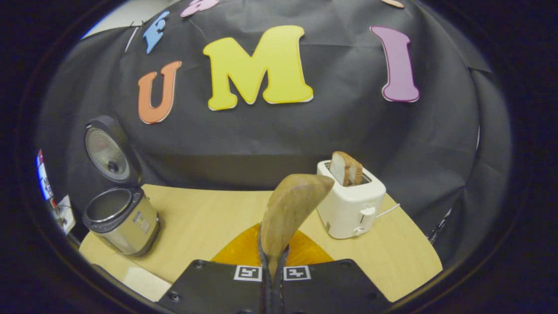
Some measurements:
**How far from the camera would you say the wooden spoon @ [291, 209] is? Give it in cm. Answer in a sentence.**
The depth is 8.9 cm.

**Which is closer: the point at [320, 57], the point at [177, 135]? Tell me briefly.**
The point at [320, 57], it seems.

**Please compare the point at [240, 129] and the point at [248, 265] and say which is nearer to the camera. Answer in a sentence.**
The point at [248, 265] is in front.

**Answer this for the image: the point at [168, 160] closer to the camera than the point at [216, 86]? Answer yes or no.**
No.

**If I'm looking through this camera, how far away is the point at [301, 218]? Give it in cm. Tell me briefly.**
Approximately 9.1 cm.

